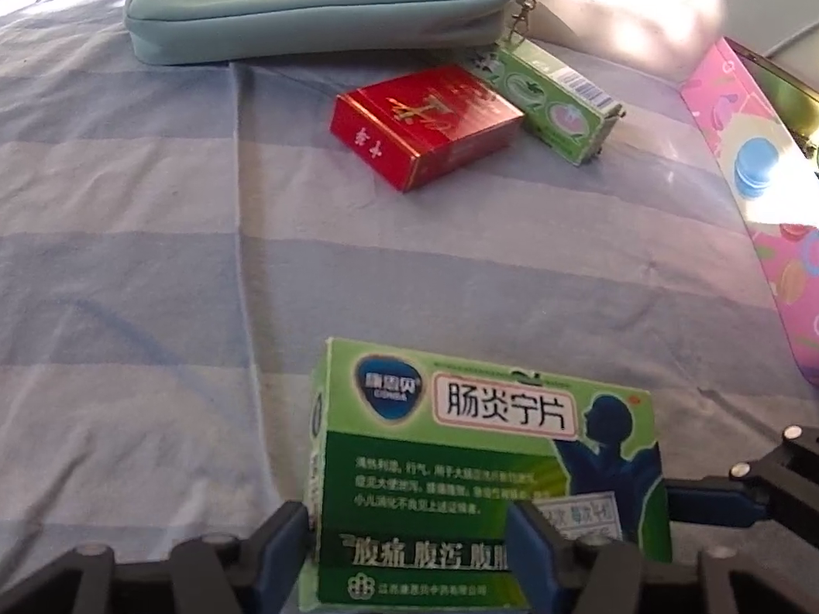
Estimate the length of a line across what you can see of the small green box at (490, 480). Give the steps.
Real span ≈ 7.1 cm
Edge pixels: (482, 608), (498, 365)
Span in the image = √((498 - 482)² + (608 - 365)²) = 244 px
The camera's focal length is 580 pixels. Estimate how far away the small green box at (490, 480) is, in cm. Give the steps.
Depth = focal length · real span / span in the image = 580 · 7.1 / 244 = 16.9 cm
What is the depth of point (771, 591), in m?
0.075
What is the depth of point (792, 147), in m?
0.300
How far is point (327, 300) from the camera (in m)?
0.229
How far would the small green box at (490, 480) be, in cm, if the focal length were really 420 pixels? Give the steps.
Depth = focal length · real span / span in the image = 420 · 7.1 / 244 = 12.2 cm
